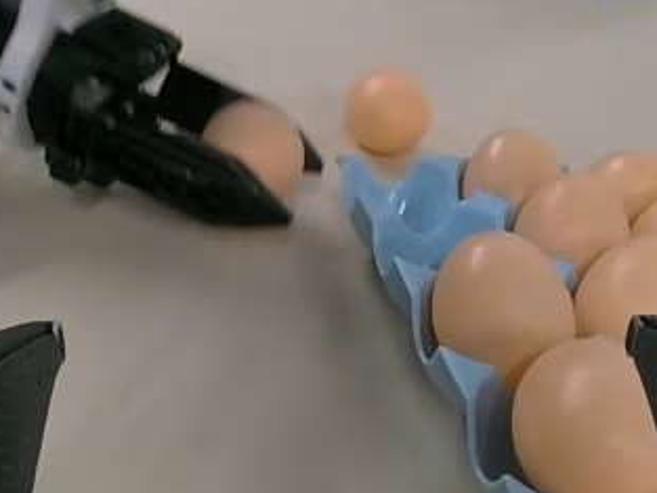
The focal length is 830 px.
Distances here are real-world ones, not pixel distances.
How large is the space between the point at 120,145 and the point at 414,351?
13.6 centimetres

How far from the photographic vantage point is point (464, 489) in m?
0.236

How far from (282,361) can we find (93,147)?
11.7 centimetres

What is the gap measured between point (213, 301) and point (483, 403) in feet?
0.374

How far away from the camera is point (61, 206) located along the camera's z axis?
336 millimetres

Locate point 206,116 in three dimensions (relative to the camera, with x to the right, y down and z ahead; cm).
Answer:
(-5.3, -5.6, 36.1)

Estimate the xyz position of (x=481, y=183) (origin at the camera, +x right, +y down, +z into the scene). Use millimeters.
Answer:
(61, -25, 336)

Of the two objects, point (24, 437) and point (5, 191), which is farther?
point (5, 191)

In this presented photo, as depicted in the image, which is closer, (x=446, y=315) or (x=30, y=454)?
(x=30, y=454)

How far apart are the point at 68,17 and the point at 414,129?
0.620ft

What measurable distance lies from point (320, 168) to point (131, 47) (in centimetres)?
10.9

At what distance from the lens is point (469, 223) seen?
1.023 ft

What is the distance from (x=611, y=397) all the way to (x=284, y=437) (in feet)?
0.307

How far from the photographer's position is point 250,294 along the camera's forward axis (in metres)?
0.302

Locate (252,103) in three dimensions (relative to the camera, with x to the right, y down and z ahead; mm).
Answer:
(-32, -60, 355)

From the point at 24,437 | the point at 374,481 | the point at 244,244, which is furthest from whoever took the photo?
the point at 244,244

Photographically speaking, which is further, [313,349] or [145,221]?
[145,221]

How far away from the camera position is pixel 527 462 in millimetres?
204

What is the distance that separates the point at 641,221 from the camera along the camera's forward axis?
0.324 meters

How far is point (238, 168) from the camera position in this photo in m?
0.327

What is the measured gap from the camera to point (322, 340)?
0.938ft

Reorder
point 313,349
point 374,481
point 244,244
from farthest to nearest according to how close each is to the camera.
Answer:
1. point 244,244
2. point 313,349
3. point 374,481

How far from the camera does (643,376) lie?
0.102 meters
